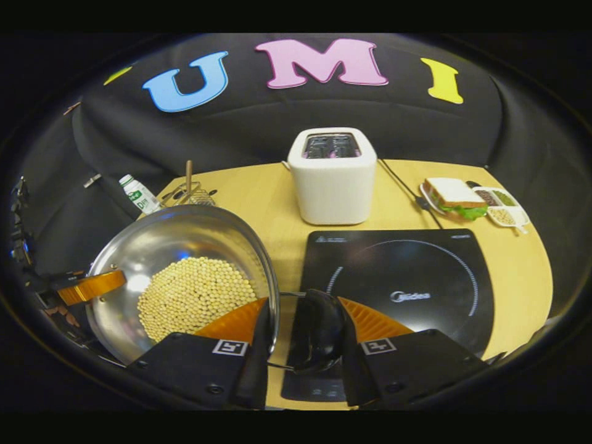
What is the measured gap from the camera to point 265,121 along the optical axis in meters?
0.531

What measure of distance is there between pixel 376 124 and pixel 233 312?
65.7cm

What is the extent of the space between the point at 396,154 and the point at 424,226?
41.5cm

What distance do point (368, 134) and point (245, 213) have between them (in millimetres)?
489

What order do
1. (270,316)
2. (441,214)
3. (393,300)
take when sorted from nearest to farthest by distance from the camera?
(270,316) → (393,300) → (441,214)

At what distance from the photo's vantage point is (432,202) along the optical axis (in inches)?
11.93

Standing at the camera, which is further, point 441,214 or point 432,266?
point 441,214

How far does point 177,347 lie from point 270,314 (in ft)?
0.242

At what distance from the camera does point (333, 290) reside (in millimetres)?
194

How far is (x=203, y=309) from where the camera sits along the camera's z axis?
0.162 metres

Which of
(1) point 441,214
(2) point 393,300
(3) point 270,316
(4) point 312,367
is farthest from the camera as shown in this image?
(1) point 441,214

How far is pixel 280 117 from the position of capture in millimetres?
515

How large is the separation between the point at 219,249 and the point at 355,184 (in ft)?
0.643

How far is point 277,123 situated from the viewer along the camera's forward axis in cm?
53.4

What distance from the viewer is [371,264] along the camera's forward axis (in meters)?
0.211

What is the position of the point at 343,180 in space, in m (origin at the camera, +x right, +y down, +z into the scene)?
(0.062, -0.062, 0.237)

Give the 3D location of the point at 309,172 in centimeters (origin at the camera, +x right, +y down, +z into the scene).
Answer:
(1.8, -7.3, 23.6)

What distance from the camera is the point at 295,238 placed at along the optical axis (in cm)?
32.9

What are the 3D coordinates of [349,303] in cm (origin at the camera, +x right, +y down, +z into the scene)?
(3.8, 6.6, 11.9)

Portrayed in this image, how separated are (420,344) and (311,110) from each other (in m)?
0.639

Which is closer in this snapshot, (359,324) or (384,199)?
(359,324)

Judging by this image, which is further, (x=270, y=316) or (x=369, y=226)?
(x=369, y=226)

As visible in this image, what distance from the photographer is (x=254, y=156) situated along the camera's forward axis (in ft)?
2.147
